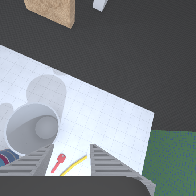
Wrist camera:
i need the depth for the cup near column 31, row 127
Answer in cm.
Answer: About 24.4 centimeters
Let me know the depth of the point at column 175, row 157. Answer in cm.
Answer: About 44.3 centimeters
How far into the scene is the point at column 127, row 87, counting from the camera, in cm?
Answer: About 116.6 centimeters
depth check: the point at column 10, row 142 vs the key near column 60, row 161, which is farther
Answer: The key near column 60, row 161
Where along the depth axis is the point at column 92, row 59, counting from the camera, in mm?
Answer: About 1157 millimeters
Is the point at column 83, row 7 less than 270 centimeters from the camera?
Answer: Yep
